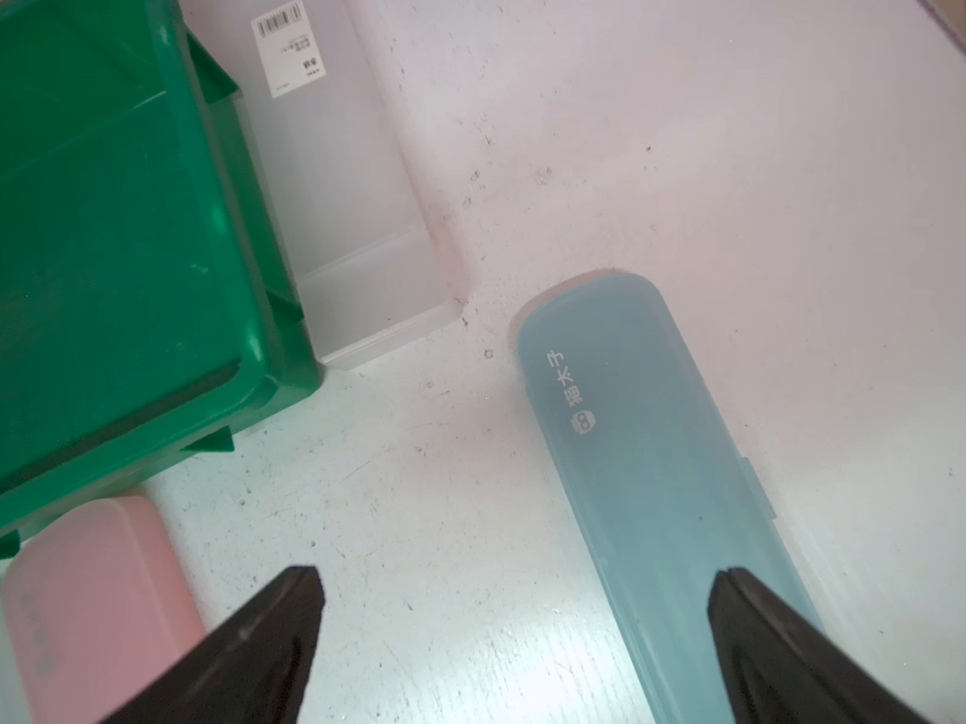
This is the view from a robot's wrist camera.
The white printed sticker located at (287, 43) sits 32 centimeters from the gripper's fingertips.
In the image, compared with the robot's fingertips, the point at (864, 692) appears lower.
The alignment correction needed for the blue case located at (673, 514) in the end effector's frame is 6 centimeters to the right and 5 centimeters down.
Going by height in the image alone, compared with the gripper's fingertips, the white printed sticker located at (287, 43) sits higher.
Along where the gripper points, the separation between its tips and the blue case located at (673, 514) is 7 centimeters.
